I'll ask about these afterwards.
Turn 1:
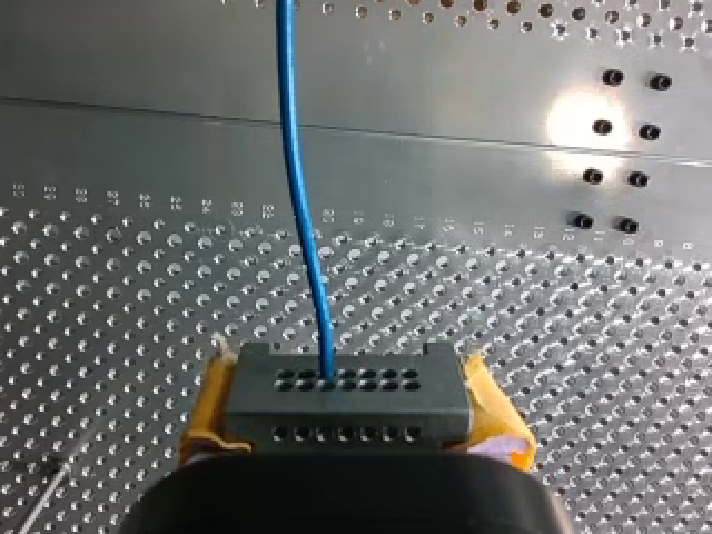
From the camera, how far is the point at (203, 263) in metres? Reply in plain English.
Its depth is about 0.445m.
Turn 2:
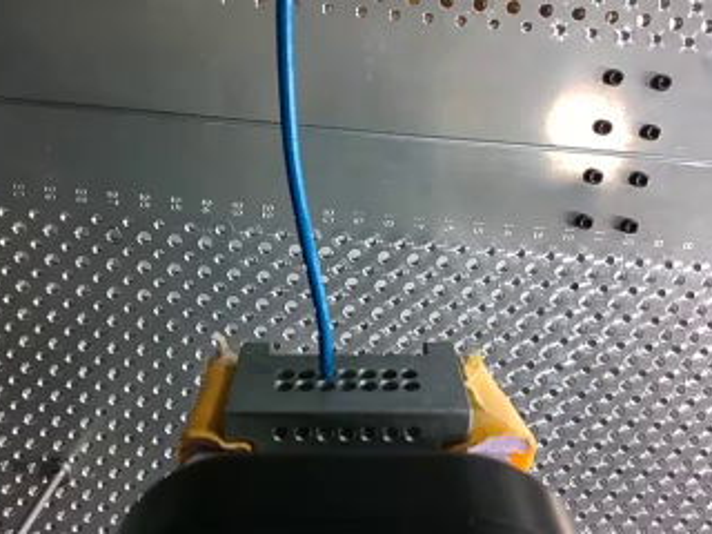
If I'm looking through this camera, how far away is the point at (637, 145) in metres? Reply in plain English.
Its depth is about 0.435m.
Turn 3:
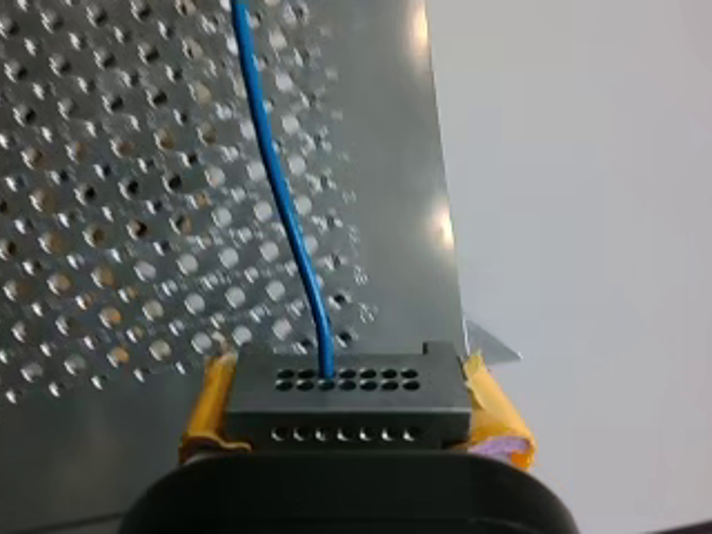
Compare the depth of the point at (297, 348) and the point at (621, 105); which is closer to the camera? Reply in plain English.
The point at (297, 348) sits closer.
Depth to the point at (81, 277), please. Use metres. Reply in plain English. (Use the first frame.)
Roughly 0.444m.
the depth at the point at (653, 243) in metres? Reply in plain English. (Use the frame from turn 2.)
It's 0.453m away.
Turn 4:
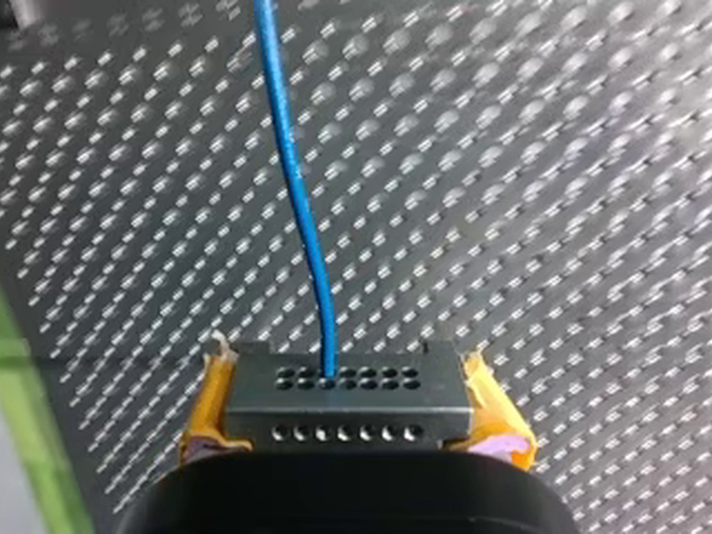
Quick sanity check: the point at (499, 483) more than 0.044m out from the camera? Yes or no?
yes
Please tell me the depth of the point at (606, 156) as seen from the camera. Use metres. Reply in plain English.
That's 0.329m.
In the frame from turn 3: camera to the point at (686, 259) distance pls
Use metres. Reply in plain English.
About 0.397m.
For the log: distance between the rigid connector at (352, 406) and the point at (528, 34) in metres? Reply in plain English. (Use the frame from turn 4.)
About 0.251m, straight-line.
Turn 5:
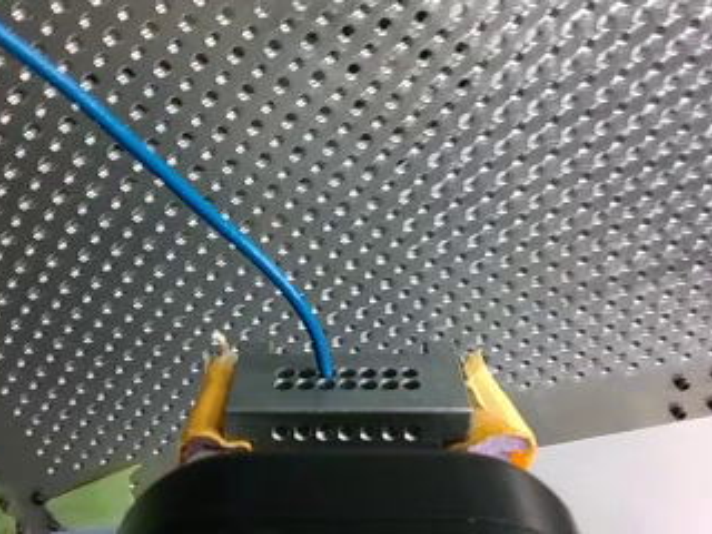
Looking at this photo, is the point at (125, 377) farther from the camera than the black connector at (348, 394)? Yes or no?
yes
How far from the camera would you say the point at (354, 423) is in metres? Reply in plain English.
It's 0.111m away.
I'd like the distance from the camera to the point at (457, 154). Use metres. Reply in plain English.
The point at (457, 154) sits about 0.404m away.
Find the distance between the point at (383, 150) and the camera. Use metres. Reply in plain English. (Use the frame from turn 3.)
I'd estimate 0.330m.
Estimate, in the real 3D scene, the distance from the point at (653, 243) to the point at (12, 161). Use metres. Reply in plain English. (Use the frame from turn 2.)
~0.419m
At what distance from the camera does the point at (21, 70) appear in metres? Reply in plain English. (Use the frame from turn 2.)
0.407m, roughly.
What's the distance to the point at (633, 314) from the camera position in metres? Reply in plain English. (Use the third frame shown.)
0.395m, roughly.
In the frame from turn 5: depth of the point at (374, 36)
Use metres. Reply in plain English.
Approximately 0.364m.
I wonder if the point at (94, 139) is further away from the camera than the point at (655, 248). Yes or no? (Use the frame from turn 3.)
no
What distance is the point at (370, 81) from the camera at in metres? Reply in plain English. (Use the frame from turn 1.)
Estimated at 0.417m.
